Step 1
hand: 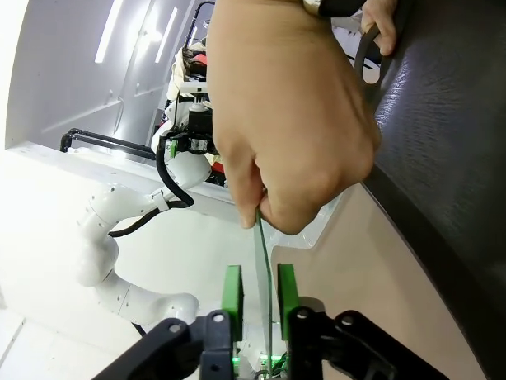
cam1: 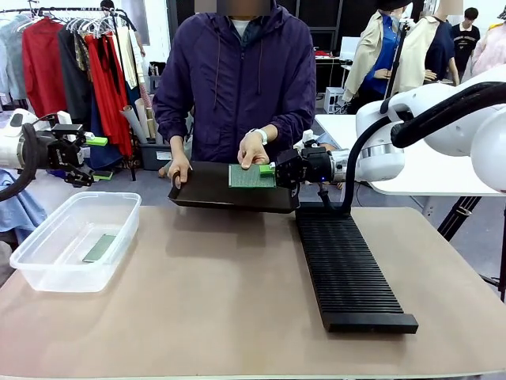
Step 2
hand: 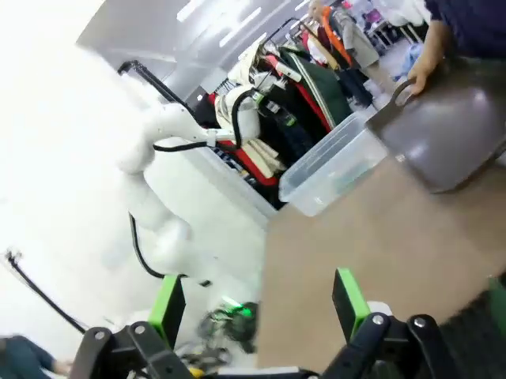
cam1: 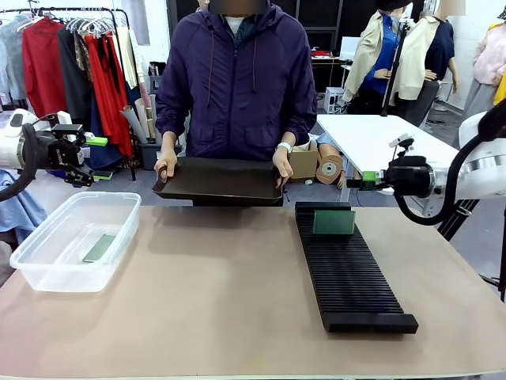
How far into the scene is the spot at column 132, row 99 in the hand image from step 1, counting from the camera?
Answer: 13.9 feet
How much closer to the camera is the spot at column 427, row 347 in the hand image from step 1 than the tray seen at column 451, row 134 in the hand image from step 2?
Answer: 0.5 feet
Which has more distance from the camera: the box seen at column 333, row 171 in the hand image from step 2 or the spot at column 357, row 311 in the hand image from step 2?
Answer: the box seen at column 333, row 171 in the hand image from step 2
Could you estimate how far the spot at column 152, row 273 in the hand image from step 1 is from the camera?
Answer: 6.5 feet
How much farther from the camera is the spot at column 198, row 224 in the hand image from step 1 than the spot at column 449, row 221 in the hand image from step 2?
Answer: 4.8 feet
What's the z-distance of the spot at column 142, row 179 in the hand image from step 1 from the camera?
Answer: 6.4 feet
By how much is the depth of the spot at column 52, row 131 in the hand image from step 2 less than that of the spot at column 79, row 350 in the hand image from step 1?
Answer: 1.1 feet
